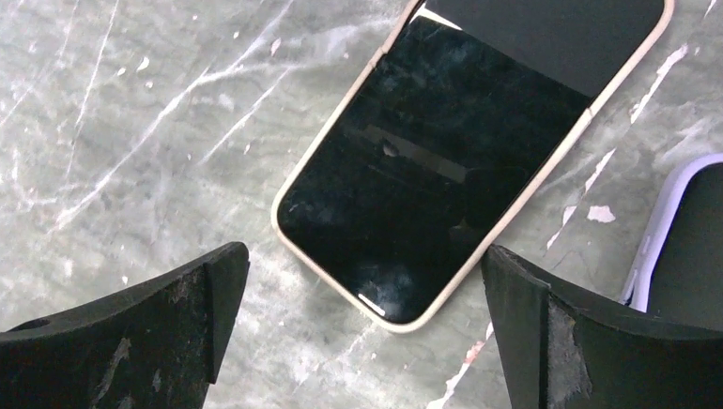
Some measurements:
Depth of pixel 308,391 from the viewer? 17.3 cm
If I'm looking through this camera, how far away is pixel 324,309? 17.1 cm
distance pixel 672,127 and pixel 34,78 28.6 cm
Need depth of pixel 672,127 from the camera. 13.4 cm
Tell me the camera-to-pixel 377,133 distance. 15.5 cm
